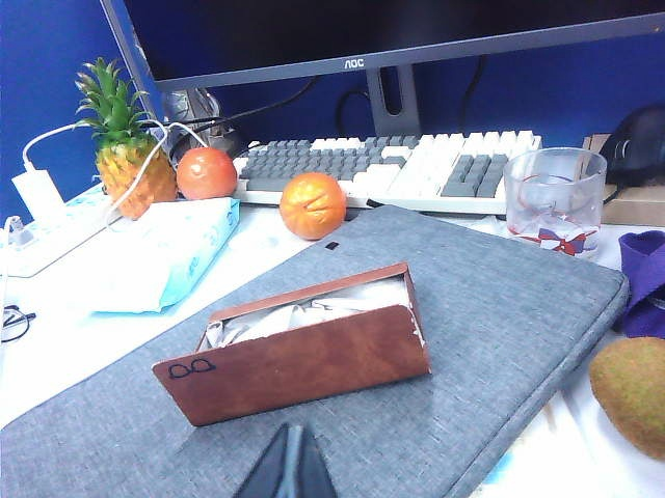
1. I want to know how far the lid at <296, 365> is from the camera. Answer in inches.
The depth is 11.1 in.
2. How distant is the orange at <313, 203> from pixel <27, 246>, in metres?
approx 0.401 m
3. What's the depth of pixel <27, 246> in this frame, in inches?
24.7 in or so.
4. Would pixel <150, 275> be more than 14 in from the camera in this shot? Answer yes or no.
Yes
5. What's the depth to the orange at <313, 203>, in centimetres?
Roughly 51.8 cm.
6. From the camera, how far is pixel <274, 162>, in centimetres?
Its depth is about 68.4 cm.
